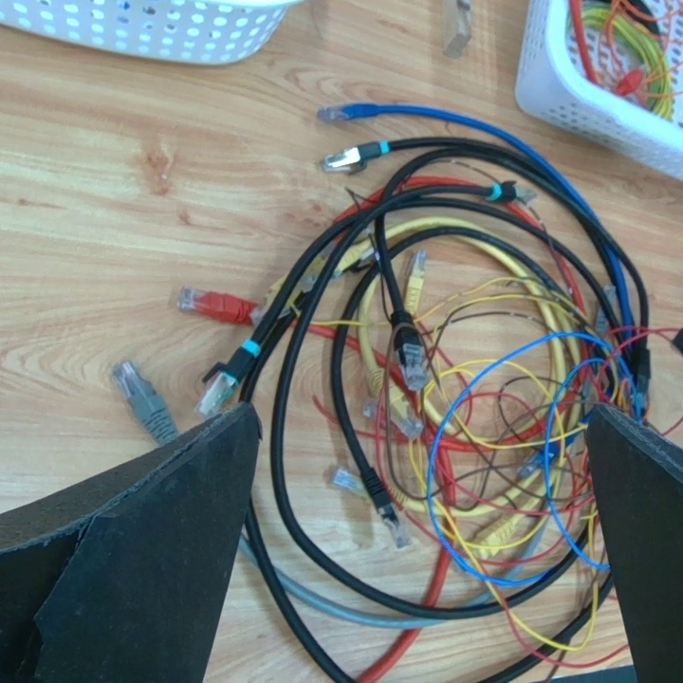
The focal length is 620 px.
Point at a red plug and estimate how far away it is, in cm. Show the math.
Pixel: (212, 304)
Opposite edges: (179, 297), (251, 314)
Size in the image = √((251 − 179)² + (314 − 297)²) = 74 px
Physical size ≈ 3.7 cm
Depth = focal length × physical size / size in the image = 620 × 3.7 / 74 = 31.0 cm
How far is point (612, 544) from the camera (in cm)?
12.9
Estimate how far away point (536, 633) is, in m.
0.350
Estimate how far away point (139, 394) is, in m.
0.294
